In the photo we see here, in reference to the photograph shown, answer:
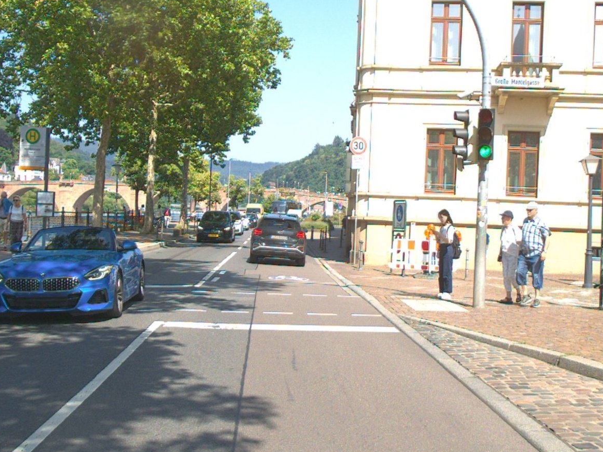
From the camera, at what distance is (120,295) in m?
12.1

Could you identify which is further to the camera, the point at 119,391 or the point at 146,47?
the point at 146,47

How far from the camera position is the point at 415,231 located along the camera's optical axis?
2820 centimetres

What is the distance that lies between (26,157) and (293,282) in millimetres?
8723

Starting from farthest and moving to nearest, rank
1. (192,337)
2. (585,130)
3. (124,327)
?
1. (585,130)
2. (124,327)
3. (192,337)

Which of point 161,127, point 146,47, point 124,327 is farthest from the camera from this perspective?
point 161,127

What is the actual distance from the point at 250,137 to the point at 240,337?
51.4 metres

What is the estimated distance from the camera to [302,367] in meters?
8.60

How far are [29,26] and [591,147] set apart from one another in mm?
19982

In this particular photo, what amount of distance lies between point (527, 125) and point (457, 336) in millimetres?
18530

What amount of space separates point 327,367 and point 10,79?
92.5 ft

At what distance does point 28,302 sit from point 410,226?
1834 cm

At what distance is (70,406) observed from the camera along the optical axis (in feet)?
21.5

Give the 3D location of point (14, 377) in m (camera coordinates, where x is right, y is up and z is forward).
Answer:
(-2.67, -1.35, 7.78)

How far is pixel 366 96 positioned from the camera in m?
28.6

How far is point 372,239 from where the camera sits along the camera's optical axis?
28.4 metres

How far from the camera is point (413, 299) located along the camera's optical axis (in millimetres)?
15360

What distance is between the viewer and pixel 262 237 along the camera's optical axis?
25442 millimetres

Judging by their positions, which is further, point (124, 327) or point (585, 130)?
point (585, 130)

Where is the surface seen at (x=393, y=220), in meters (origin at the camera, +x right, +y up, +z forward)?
(3.12, 0.19, 28.33)

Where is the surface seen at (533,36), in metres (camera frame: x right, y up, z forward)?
(7.85, 6.11, 28.23)

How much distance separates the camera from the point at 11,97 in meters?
34.7

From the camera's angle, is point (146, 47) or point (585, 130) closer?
point (585, 130)
